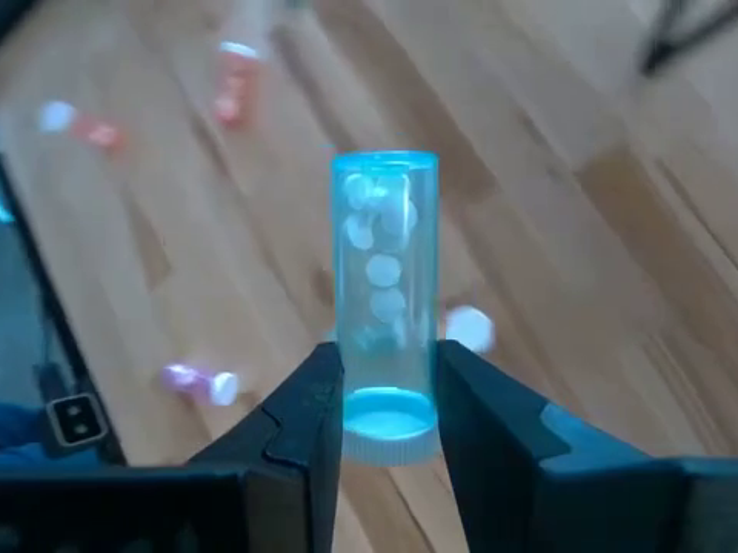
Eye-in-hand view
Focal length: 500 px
Operator: The point at (203, 195) and the pale green medicine bottle near (383, 277): distance (inches)? Just the number.
Robot: 15.2
Operator: I need to know: is the pale green medicine bottle near (383, 277) nearer the camera than the point at (311, 409) is?
Robot: Nope.
Operator: i need the depth for the point at (203, 195)
(in inches) Just the number.
Robot: 17.5
